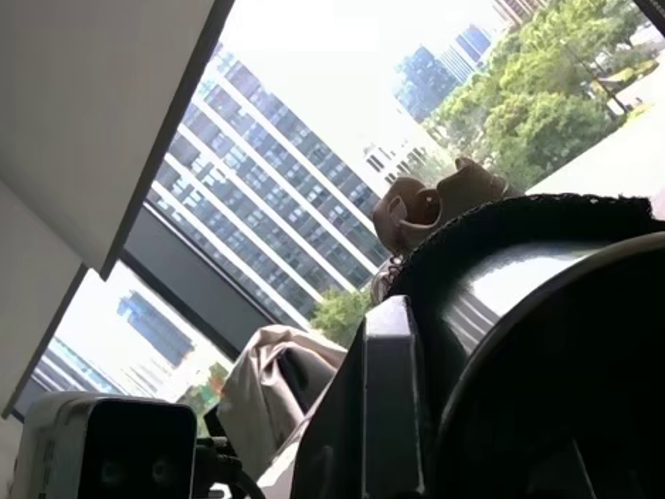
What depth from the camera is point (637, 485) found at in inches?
2.50

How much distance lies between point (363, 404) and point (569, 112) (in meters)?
1.410

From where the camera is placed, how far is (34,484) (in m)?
0.158

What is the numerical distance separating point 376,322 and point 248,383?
0.860m

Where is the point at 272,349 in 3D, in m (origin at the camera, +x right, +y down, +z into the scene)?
(-0.097, 0.165, 0.930)

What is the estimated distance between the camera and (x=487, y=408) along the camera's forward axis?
79 millimetres

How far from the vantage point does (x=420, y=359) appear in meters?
0.075

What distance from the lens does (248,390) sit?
907 millimetres

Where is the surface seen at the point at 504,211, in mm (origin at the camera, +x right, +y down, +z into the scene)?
(33, -7, 107)

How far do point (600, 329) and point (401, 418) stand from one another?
0.046m

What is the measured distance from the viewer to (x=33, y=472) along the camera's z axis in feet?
0.522

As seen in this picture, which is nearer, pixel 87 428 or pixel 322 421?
pixel 322 421

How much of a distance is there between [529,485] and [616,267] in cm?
3.3

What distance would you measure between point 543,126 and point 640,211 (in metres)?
1.379

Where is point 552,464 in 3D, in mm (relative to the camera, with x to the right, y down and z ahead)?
(28, 27, 68)

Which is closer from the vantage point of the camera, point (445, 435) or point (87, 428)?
point (445, 435)

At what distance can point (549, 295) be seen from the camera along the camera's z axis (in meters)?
0.074

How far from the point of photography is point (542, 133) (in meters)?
1.374

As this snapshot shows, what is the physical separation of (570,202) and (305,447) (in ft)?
0.219

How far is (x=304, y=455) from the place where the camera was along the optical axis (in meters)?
0.069
